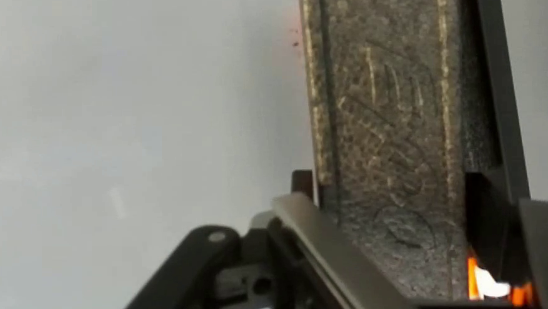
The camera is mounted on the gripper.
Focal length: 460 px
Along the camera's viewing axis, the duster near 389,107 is 0.148 metres out.
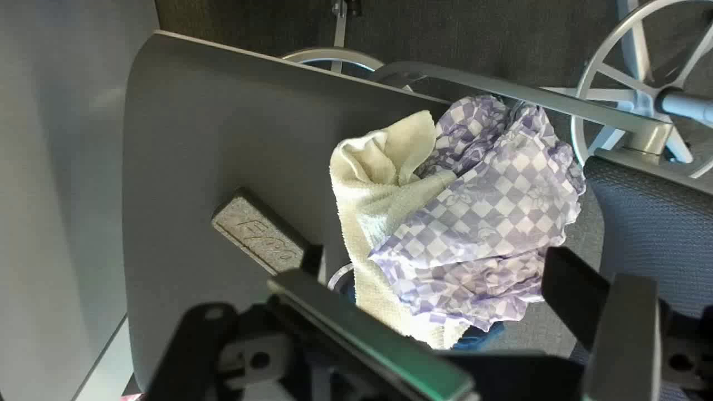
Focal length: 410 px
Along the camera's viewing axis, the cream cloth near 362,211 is 0.438 metres out.
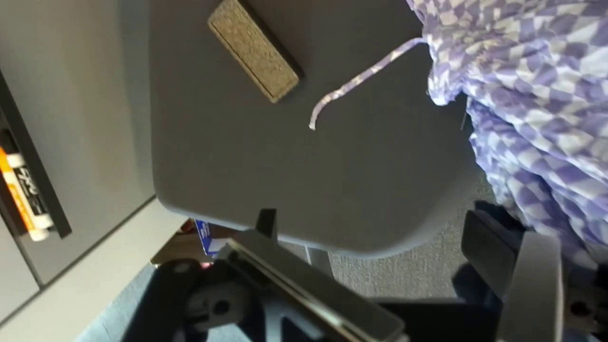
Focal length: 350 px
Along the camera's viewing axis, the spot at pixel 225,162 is 0.533 metres out.
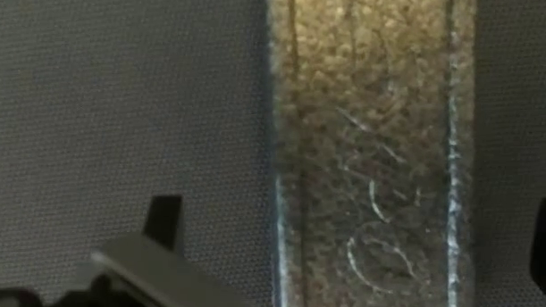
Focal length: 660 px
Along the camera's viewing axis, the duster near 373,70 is 0.162 metres out.
